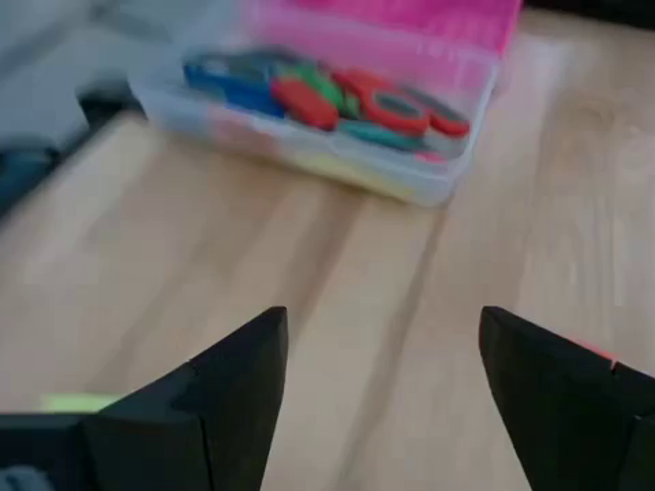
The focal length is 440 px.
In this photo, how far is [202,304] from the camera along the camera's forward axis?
220mm

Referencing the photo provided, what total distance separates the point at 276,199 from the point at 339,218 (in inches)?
1.57

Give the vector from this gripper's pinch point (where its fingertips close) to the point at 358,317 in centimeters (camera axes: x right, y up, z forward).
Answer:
(0.2, -1.6, 10.7)

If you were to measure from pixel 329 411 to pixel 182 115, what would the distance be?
0.640ft

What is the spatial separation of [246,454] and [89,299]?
180 millimetres

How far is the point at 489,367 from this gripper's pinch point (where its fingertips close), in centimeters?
2.7

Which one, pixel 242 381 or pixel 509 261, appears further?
pixel 509 261

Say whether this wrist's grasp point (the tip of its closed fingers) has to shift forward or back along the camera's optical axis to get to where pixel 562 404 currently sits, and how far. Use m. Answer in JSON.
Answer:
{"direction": "back", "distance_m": 0.038}

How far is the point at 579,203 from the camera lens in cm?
26.0

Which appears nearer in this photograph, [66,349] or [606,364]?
[606,364]

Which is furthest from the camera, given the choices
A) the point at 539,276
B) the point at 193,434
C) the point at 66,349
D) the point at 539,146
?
the point at 539,146

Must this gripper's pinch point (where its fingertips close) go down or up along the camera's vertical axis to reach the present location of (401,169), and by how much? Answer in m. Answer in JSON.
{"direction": "up", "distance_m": 0.060}

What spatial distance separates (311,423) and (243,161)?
0.551 ft

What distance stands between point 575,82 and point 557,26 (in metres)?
0.090

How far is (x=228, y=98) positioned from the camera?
29.3 centimetres

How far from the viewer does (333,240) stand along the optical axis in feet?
0.801

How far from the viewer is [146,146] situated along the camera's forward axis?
0.292 metres

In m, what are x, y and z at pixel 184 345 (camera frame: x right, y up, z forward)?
(-0.066, -0.047, 0.207)

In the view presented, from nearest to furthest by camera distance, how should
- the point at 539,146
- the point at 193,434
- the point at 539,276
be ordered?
the point at 193,434
the point at 539,276
the point at 539,146

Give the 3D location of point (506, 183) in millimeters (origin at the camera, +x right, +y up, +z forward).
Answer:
(111, 38, 271)

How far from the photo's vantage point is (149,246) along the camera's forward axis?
0.794 ft

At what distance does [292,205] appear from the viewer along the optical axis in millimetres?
260

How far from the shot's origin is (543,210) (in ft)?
0.845

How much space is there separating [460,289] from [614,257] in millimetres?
92

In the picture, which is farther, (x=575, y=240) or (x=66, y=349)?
(x=575, y=240)

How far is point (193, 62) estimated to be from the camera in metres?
0.309

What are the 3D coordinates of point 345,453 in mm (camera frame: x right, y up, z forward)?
(8, -84, 178)
